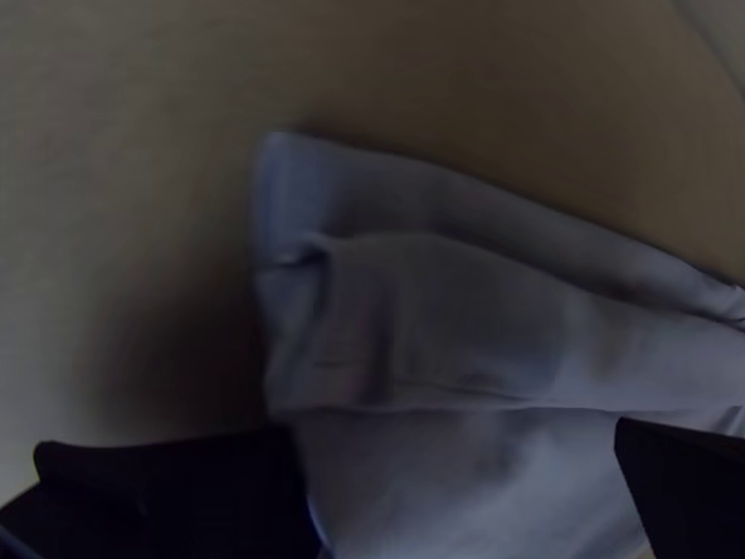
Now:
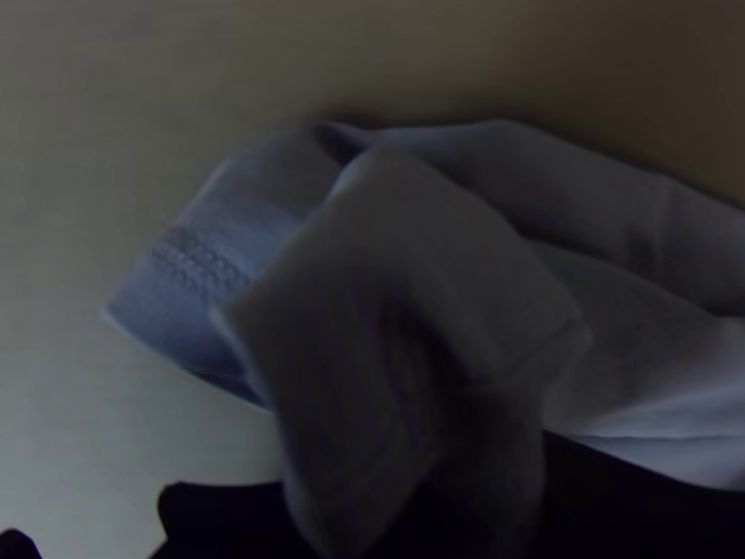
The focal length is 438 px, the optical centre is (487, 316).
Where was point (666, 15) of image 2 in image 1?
[567, 82]
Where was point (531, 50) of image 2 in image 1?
[467, 127]
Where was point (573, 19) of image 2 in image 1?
[497, 94]
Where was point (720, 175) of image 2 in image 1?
[613, 221]
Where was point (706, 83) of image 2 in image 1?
[598, 141]
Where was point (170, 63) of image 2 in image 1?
[143, 127]
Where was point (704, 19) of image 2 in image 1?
[595, 81]
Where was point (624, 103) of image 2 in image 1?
[538, 169]
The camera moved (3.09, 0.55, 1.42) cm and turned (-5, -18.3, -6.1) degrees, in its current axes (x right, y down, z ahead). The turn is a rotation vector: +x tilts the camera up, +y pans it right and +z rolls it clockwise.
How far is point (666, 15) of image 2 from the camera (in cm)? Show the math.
Match in image 1: (567, 82)
Lens distortion: too large to triangulate
Depth by eye ≈ 13.7 cm
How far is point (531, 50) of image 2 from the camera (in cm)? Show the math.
Match in image 1: (467, 127)
Lens distortion: too large to triangulate
Depth by eye ≈ 11.6 cm
